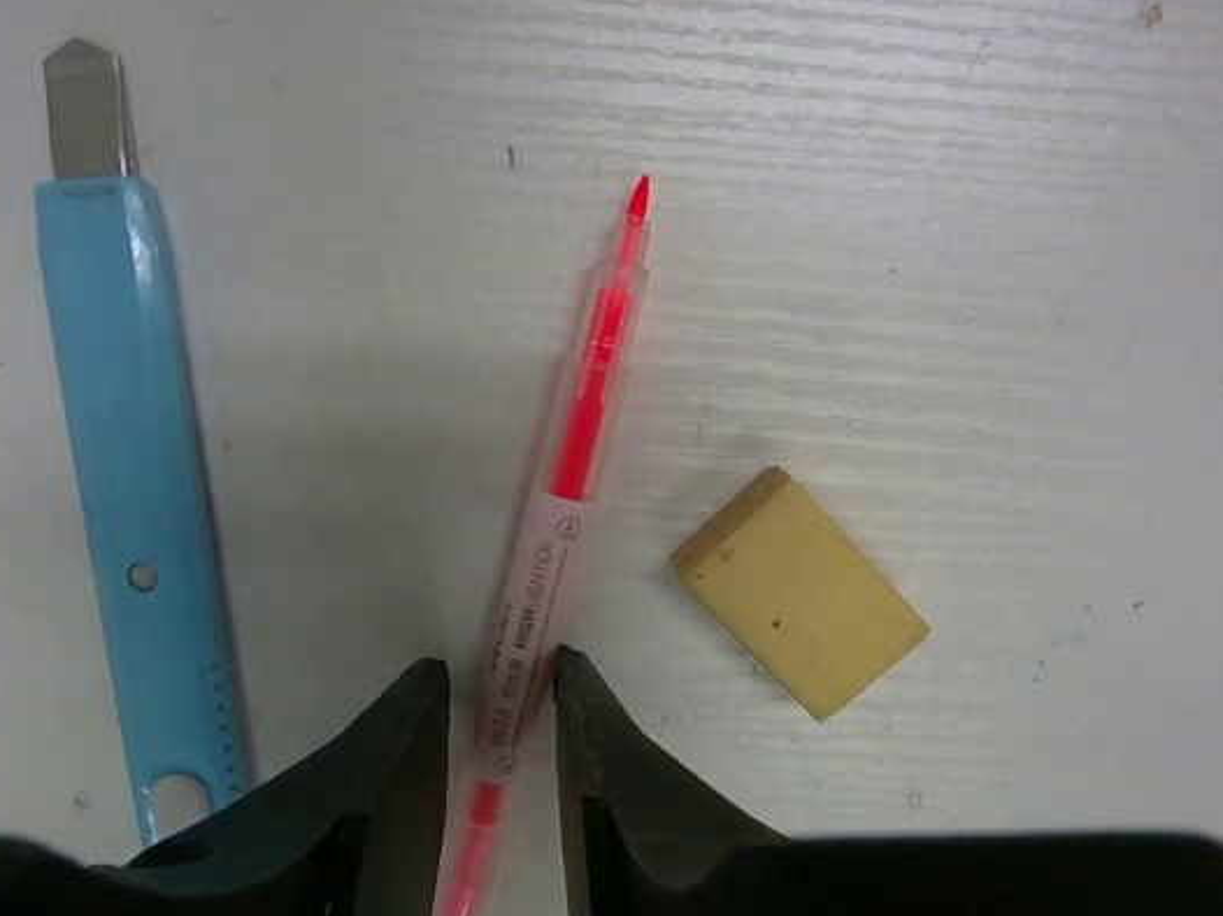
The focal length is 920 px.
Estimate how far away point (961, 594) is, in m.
0.144
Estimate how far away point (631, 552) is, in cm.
14.4
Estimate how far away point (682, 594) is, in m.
0.146
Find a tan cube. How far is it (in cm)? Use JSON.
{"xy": [770, 566], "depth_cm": 13.3}
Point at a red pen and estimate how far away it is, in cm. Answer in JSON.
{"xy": [559, 507], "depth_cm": 14.2}
